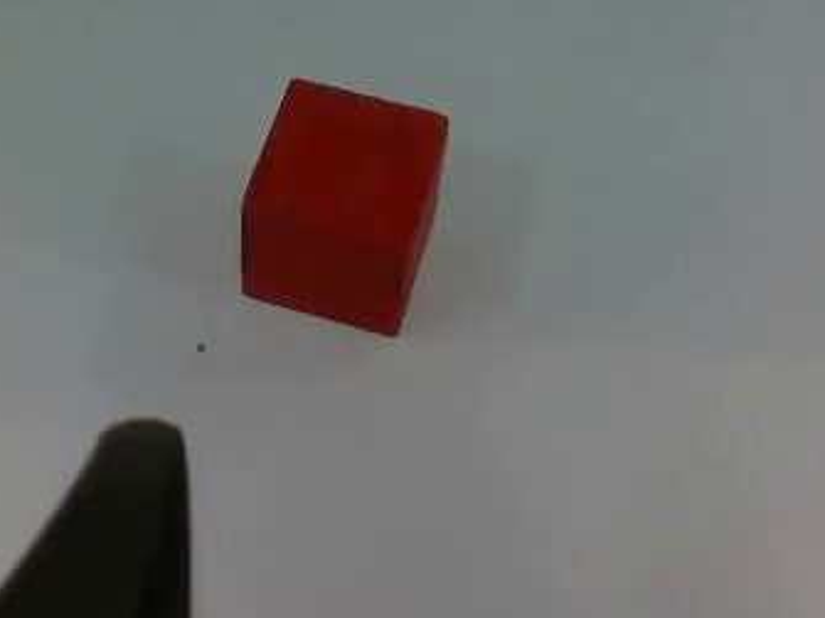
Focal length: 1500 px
(1) Could a parallel gripper set to 3 centimeters close around the red block? Return JSON.
Solution: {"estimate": false}
